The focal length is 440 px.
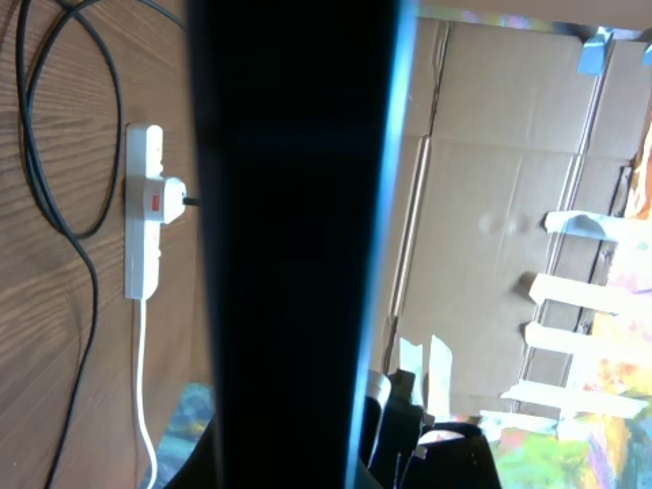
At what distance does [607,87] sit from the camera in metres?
0.907

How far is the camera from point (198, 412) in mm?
1028

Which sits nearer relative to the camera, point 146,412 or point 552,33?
point 146,412

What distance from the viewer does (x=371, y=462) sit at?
0.211 m

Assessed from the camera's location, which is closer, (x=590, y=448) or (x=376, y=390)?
(x=376, y=390)

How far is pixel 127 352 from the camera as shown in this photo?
540mm

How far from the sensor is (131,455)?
599 millimetres

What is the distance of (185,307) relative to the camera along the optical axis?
843 millimetres

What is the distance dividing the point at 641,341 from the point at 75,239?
3.846 feet

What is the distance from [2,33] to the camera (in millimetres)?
252

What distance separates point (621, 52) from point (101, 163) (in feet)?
3.152

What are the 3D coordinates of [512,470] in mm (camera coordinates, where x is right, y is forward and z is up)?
(453, 1117, -553)

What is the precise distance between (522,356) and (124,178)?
3.069ft

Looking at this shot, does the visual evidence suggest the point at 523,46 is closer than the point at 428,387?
Yes

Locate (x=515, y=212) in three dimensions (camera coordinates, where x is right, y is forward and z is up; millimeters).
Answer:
(392, 959, 66)

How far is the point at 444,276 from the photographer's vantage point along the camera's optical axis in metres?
0.984

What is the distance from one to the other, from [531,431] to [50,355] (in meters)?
1.085
